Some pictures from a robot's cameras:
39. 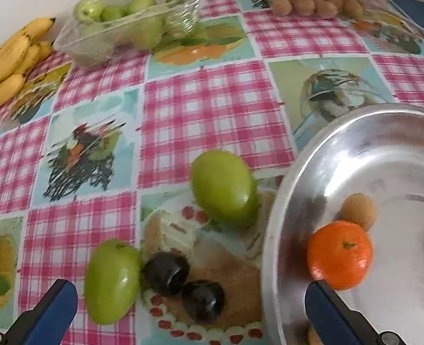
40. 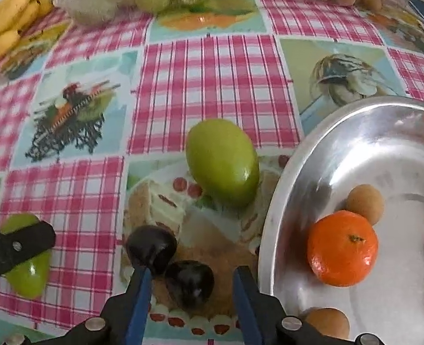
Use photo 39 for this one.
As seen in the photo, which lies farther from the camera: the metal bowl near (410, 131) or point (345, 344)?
metal bowl near (410, 131)
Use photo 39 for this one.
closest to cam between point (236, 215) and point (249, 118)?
point (236, 215)
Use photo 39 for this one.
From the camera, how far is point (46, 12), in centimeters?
33.2
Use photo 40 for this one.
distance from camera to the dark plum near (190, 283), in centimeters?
12.4
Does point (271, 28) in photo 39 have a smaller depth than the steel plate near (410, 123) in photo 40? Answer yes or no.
No.
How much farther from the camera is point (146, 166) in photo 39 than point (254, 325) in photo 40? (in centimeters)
13.9
